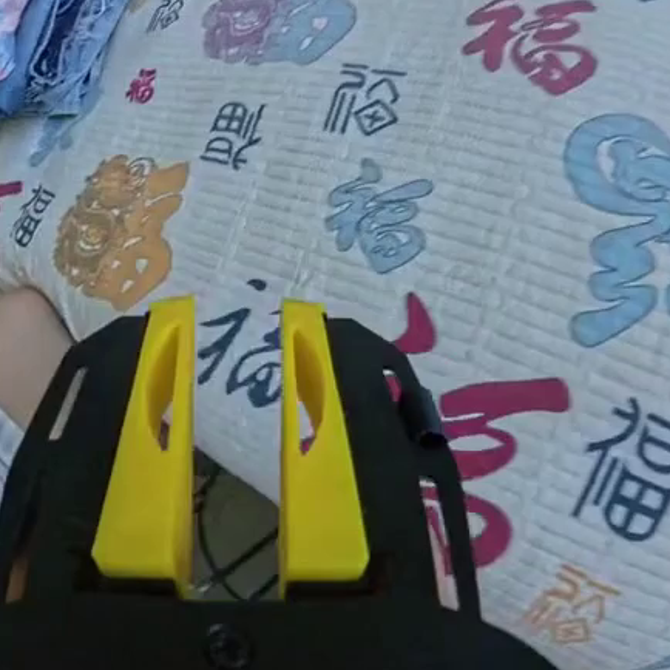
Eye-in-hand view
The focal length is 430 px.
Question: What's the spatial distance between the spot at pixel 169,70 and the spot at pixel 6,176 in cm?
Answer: 37

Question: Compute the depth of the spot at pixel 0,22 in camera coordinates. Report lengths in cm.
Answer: 38

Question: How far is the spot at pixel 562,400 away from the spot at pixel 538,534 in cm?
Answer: 11

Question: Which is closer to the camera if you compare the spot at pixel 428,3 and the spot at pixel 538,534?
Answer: spot at pixel 538,534

